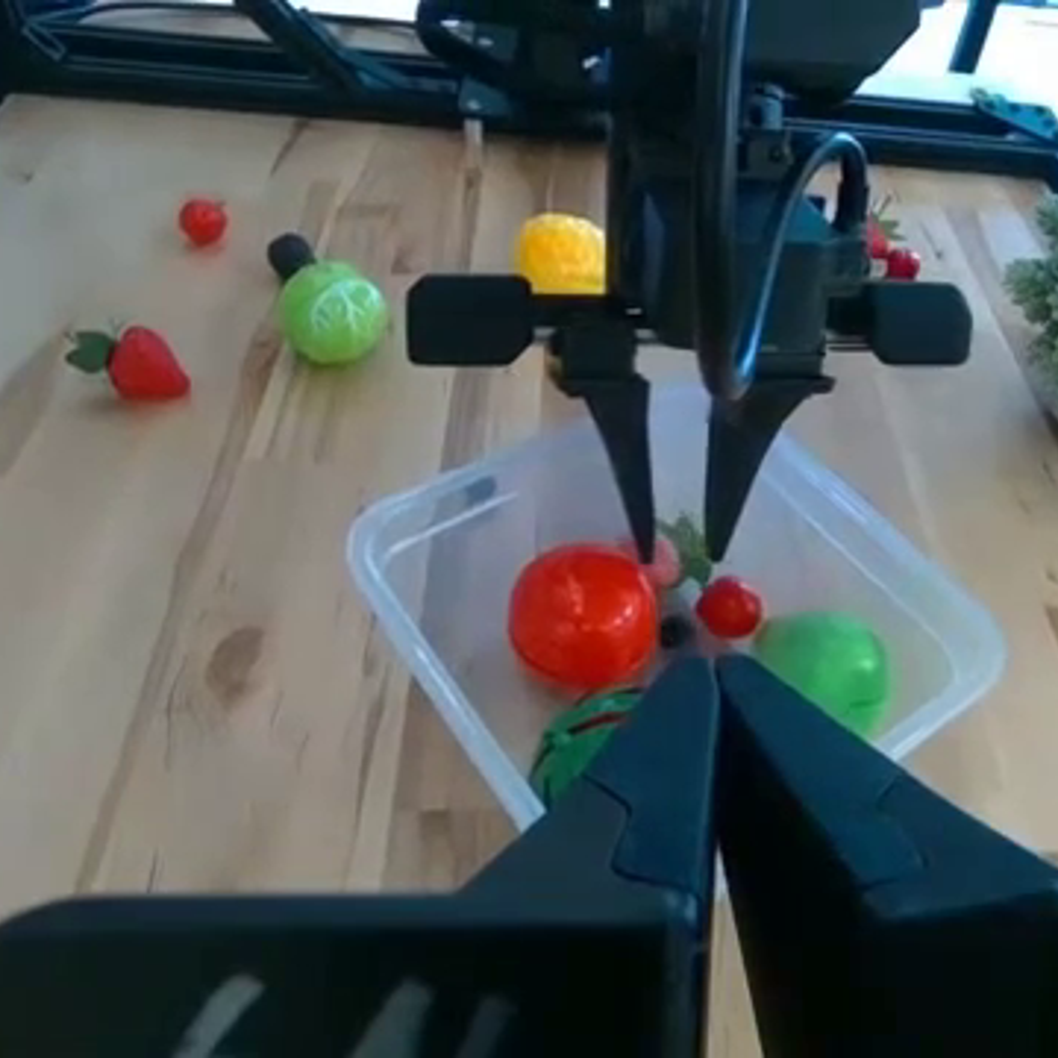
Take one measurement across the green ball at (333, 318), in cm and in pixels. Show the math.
Physical span ~ 5.0 cm
Edges: (333, 263), (333, 362)
Span in pixels = 362 - 263 = 99 px
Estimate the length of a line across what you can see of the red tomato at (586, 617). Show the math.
Physical span ~ 5.3 cm
Edges: (509, 617), (656, 617)
Span in pixels = 656 - 509 = 147 px
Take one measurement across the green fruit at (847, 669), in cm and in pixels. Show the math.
Physical span ~ 4.3 cm
Edges: (780, 618), (885, 698)
Span in pixels = sqrt((885 - 780)**2 + (698 - 618)**2) = 132 px
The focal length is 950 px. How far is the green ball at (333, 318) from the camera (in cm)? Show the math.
Distance from the camera = focal length * physical span / span in pixels = 950 * 5.0 / 99 = 48.0 cm
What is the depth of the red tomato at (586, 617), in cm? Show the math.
Distance from the camera = focal length * physical span / span in pixels = 950 * 5.3 / 147 = 34.3 cm
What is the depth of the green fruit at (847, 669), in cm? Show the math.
Distance from the camera = focal length * physical span / span in pixels = 950 * 4.3 / 132 = 30.9 cm
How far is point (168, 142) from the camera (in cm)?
60.9
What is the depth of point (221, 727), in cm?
33.8
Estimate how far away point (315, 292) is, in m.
0.45
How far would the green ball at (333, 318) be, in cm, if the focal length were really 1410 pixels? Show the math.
Distance from the camera = focal length * physical span / span in pixels = 1410 * 5.0 / 99 = 71.2 cm
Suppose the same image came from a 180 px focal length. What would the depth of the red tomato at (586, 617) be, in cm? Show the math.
Distance from the camera = focal length * physical span / span in pixels = 180 * 5.3 / 147 = 6.5 cm
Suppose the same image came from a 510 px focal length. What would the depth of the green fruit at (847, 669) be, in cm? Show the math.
Distance from the camera = focal length * physical span / span in pixels = 510 * 4.3 / 132 = 16.6 cm
